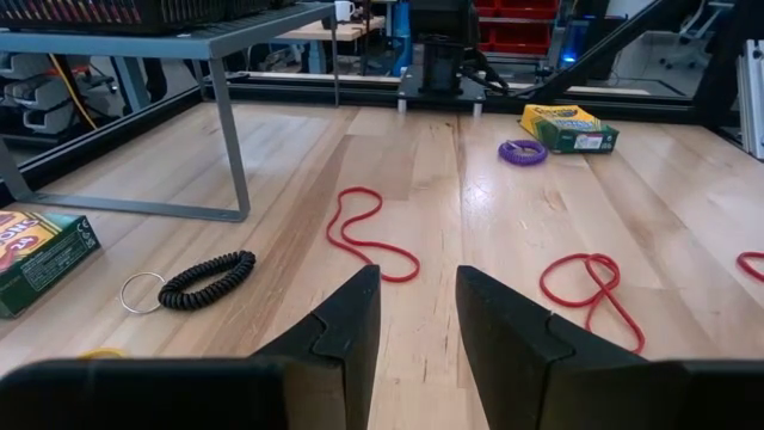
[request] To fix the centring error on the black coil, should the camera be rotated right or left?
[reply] left
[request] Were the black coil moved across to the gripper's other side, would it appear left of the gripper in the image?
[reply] no
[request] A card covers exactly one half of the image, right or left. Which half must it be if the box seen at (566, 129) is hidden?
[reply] right
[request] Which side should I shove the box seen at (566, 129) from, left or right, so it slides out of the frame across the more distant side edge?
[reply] right
